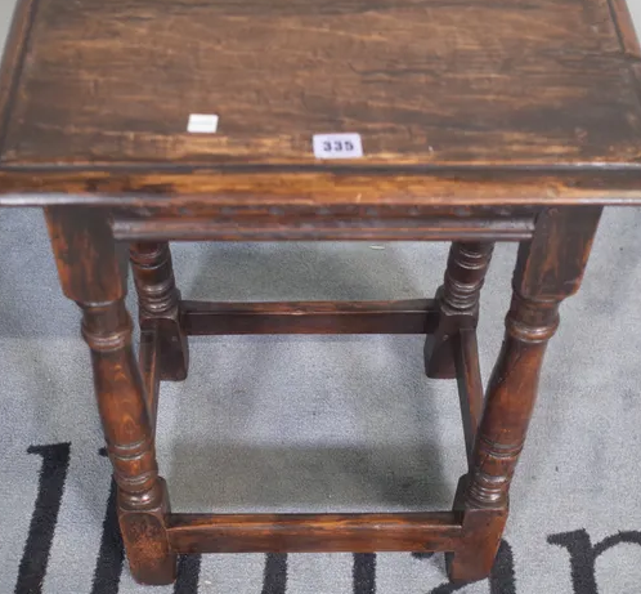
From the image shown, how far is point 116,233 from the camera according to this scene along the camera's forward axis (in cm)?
75

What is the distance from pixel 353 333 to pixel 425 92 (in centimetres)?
54

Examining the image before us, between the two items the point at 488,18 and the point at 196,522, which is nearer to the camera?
the point at 488,18

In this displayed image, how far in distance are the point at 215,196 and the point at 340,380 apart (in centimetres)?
63

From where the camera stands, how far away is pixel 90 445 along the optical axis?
1.22 meters

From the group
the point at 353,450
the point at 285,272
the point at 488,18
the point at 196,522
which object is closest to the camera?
the point at 488,18

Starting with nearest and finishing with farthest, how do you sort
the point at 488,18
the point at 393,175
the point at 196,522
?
1. the point at 393,175
2. the point at 488,18
3. the point at 196,522

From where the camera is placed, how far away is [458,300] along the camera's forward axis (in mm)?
1206

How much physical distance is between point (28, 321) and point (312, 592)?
0.54 metres

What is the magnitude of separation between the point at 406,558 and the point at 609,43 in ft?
1.94

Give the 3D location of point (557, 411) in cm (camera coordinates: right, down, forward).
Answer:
(29, 14, 127)

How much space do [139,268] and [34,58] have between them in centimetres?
38

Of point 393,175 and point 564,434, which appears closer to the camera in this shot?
point 393,175

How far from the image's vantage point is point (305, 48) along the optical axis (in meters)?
0.83

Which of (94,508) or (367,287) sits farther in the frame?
(367,287)

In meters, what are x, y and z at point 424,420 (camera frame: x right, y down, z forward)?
(0.13, 0.15, 1.26)

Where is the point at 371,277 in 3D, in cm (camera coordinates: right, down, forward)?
(7, -3, 143)

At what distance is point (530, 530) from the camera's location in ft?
3.78

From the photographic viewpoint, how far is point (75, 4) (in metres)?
0.87

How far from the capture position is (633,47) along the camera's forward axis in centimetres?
83

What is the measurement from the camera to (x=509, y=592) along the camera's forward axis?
1.10 m

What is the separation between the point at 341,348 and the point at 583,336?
32 centimetres

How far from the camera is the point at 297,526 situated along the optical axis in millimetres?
1036
